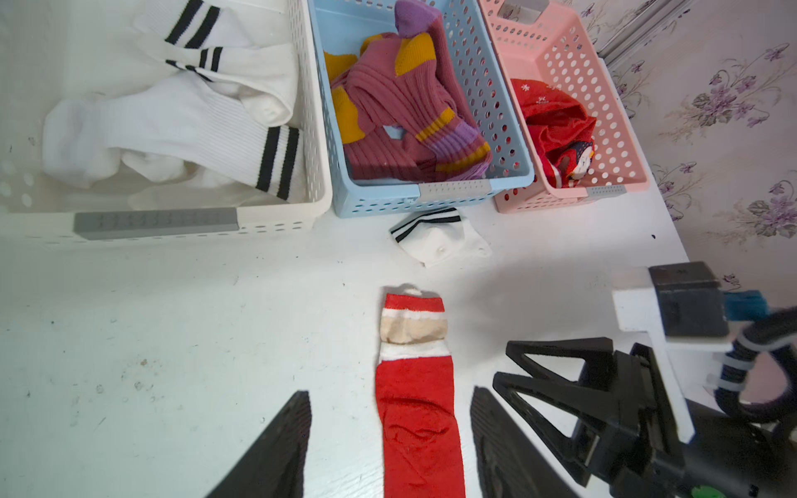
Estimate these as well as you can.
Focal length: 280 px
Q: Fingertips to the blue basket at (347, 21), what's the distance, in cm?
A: Around 43.3 cm to the blue basket at (347, 21).
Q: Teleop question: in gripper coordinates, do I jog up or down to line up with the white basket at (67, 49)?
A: In the gripper's frame, pointing straight at the white basket at (67, 49) requires the gripper to move up.
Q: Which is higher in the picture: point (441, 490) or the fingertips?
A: In the picture, the fingertips appear higher than point (441, 490).
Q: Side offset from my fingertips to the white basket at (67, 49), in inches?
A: Maybe 11.4 in to the left.
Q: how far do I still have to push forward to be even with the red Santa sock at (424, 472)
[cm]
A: It's 7.8 cm.
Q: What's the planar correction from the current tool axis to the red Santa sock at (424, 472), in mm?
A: Aligning the claw with the red Santa sock at (424, 472) in gripper coordinates takes 29 mm to the right and 202 mm down.
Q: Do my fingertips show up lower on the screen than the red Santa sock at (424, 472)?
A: No.
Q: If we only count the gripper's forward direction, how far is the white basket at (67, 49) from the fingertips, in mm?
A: Looks like 233 mm.
